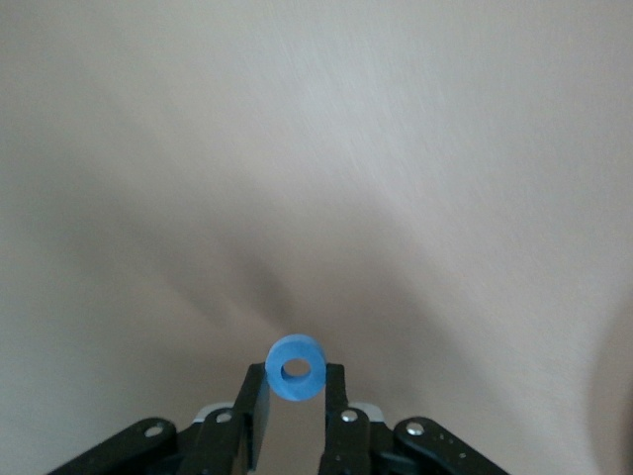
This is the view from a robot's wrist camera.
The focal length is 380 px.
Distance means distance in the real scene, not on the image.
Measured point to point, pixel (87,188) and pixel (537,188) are 224mm apart.
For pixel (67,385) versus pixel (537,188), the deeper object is pixel (67,385).
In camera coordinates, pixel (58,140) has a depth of 195mm.
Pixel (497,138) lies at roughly 178mm from the camera.
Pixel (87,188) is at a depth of 197mm.
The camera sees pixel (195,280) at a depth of 199mm.
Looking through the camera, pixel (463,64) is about 176mm away.
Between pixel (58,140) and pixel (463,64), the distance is 203mm.
